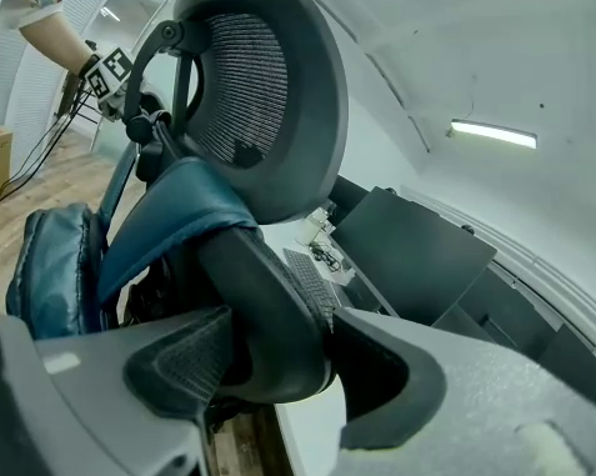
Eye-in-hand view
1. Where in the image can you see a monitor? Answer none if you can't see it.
419,249
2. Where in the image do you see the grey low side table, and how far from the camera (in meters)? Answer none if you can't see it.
none
